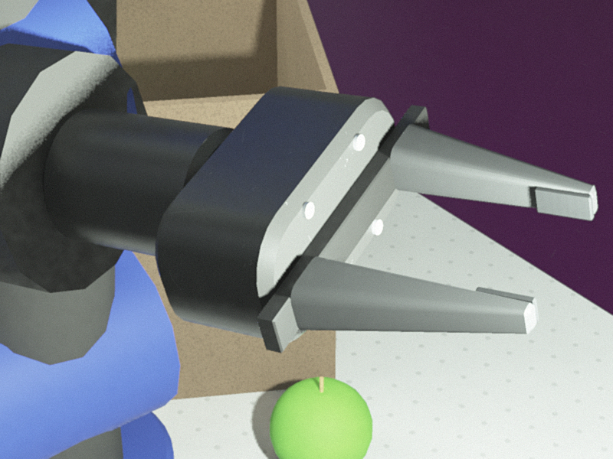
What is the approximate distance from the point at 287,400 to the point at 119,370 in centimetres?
12.8

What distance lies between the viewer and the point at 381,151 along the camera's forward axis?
1.449ft

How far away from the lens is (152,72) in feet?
3.533

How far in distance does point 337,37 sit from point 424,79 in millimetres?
315

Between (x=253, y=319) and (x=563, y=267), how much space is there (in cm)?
237.6

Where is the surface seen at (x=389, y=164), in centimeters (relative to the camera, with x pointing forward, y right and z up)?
(43.9, 2.6, 2.0)

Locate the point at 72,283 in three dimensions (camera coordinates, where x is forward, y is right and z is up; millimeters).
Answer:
(483, -81, -19)

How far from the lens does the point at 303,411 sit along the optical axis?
32.88 inches

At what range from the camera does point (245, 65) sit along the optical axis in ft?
3.559

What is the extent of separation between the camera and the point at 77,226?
45.9cm

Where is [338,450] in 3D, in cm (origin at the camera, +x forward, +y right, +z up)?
(83.2, 1.9, -13.1)

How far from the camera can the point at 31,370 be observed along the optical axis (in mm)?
731

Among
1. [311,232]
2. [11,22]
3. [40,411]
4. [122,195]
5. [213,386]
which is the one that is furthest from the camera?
[213,386]

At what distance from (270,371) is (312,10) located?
289.4 cm

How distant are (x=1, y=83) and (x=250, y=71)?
0.641 metres

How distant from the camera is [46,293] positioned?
0.703m

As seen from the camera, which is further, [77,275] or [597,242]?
[597,242]

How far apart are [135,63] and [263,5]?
0.107 metres

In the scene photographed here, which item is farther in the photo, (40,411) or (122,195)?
(40,411)

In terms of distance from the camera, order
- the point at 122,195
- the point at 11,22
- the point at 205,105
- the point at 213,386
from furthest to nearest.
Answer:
1. the point at 213,386
2. the point at 205,105
3. the point at 11,22
4. the point at 122,195

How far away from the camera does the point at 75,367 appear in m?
0.743

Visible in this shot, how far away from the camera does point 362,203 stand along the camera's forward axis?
1.398 feet
